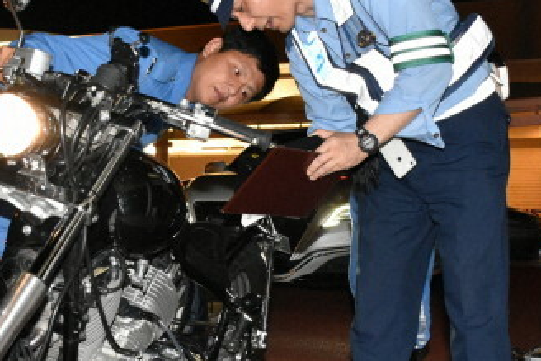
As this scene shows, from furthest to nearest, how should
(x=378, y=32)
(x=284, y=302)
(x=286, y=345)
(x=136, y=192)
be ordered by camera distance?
(x=284, y=302) > (x=286, y=345) > (x=378, y=32) > (x=136, y=192)

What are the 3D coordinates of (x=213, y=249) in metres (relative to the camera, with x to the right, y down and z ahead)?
(-0.18, 0.22, 3.11)

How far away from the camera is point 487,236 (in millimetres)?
3129

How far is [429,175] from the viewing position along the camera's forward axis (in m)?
3.19

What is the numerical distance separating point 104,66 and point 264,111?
19304 mm

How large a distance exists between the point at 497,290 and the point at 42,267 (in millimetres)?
1532

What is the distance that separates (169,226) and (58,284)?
1.45 ft

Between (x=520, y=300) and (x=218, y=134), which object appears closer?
(x=218, y=134)

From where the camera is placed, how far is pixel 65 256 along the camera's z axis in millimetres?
2330

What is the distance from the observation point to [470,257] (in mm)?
3125

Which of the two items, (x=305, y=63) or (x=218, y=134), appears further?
(x=305, y=63)

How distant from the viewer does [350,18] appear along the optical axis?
307 centimetres

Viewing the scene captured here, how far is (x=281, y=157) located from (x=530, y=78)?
24.3 meters

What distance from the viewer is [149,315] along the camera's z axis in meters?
2.68

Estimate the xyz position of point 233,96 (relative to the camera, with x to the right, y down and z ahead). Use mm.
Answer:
(-126, -281, 3328)

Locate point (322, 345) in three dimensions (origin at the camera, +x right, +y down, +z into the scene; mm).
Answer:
(332, 1059, 6317)

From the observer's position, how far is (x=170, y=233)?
2.77 meters

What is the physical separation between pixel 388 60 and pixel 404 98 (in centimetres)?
28

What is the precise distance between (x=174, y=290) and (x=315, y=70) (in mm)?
877

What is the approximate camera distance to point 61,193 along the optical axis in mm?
2352

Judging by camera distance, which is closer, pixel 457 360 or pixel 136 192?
pixel 136 192

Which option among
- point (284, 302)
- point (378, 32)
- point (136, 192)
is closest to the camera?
point (136, 192)

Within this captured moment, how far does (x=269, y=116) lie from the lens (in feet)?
71.2
